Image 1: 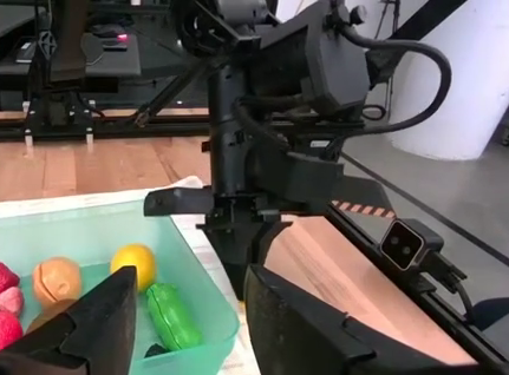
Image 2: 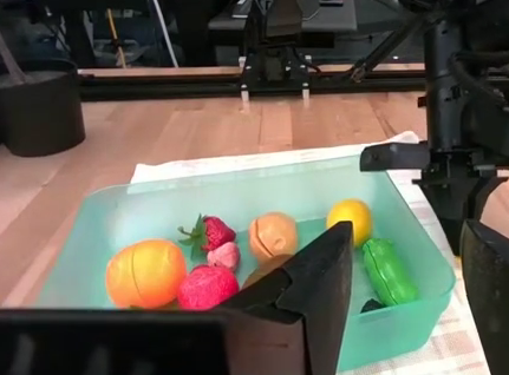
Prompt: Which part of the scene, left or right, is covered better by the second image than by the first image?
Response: left

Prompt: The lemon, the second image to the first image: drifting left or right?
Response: left

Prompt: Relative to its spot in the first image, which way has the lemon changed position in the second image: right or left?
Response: right

